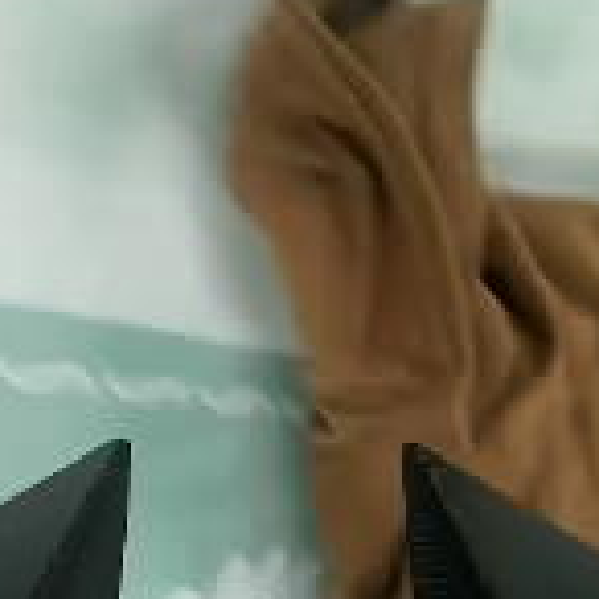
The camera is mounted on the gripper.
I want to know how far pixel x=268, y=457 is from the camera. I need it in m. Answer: 0.331 meters
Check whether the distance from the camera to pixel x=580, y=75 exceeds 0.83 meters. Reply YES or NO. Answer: NO
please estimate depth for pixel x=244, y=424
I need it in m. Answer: 0.319 meters
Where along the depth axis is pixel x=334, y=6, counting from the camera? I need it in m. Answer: 0.287 meters
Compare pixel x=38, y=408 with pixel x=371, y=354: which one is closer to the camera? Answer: Pixel x=38, y=408
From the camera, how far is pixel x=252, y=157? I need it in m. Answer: 0.288 meters
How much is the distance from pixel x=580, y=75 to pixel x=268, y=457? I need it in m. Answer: 0.184 meters
